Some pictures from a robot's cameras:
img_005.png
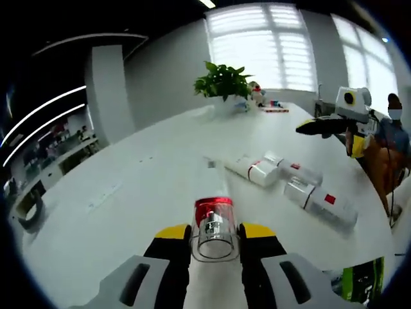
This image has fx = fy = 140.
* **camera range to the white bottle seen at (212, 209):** 4.1 in
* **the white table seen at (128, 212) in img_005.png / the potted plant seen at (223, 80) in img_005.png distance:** 31.5 in
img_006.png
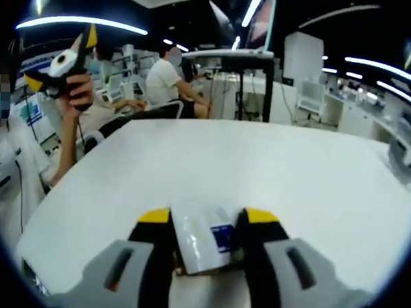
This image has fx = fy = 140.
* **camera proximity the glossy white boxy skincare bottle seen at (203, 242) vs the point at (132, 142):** the glossy white boxy skincare bottle seen at (203, 242)
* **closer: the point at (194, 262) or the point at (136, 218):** the point at (194, 262)
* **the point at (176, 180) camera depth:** 6.3 in
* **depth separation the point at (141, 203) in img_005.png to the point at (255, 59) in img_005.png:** 56.0 in
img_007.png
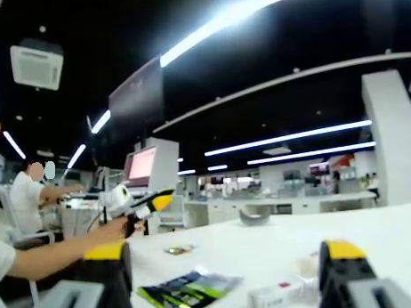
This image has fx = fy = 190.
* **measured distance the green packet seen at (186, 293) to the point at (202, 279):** 2.6 in
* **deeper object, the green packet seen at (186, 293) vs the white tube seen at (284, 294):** the green packet
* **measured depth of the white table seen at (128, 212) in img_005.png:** 7.0 in
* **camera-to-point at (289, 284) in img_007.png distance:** 7.6 in
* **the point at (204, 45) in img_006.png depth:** 181.6 in
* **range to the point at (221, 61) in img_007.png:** 105.1 in
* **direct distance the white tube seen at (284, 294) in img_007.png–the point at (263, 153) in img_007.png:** 210.9 in
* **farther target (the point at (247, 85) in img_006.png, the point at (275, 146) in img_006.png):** the point at (247, 85) in img_006.png
